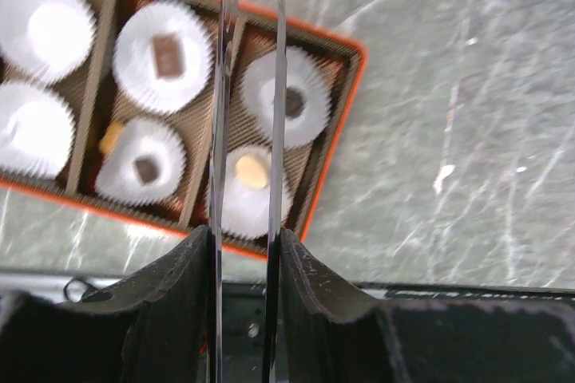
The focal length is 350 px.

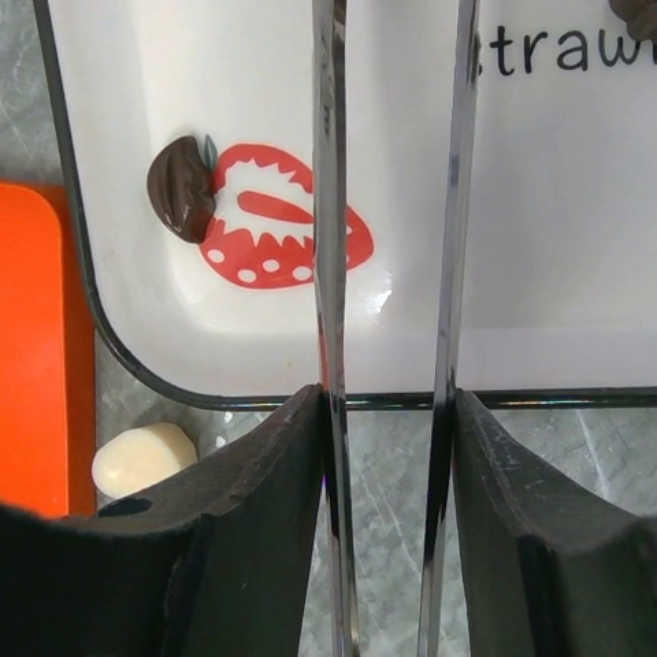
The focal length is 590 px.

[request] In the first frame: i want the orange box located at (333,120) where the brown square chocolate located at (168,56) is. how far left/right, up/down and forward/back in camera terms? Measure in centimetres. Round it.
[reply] left by 15cm / up by 6cm / forward by 1cm
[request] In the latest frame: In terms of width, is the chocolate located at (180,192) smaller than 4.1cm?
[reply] yes
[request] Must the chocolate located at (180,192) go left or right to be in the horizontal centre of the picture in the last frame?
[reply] right
